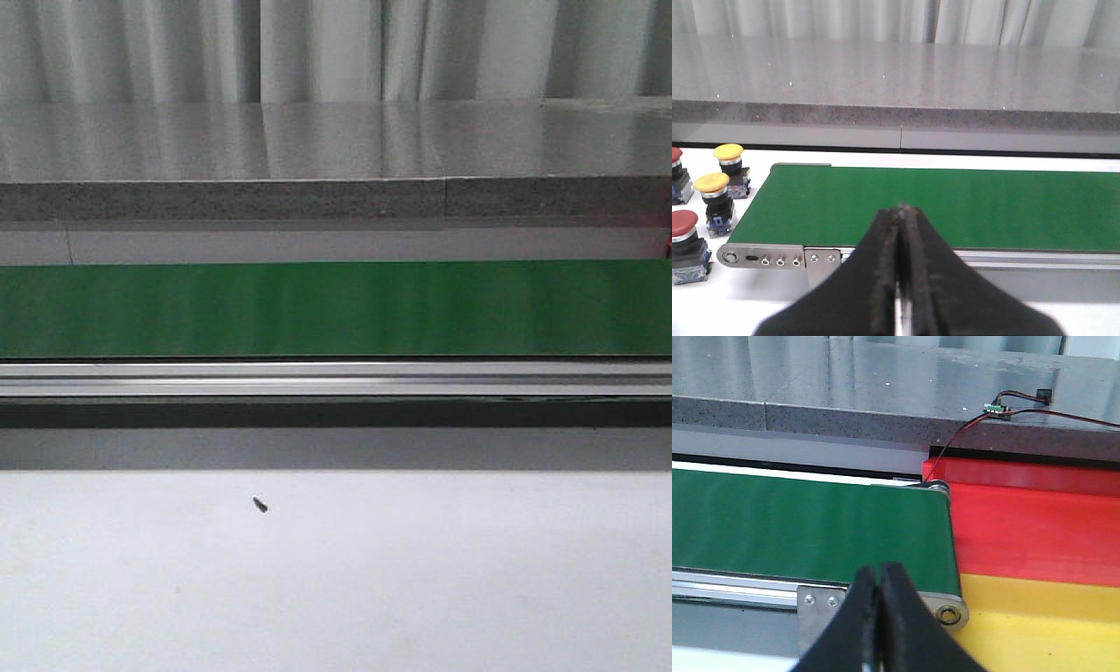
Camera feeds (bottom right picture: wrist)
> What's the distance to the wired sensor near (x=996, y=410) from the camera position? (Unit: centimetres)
Approximately 56.5 centimetres.
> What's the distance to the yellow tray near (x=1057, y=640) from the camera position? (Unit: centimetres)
Approximately 36.1 centimetres.
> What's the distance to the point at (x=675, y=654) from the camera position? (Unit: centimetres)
Approximately 31.9 centimetres.
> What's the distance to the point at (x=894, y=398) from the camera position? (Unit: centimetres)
Approximately 62.2 centimetres.
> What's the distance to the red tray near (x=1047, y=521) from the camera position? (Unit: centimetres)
Approximately 52.6 centimetres.
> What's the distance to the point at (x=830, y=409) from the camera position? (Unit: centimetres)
Approximately 55.5 centimetres.
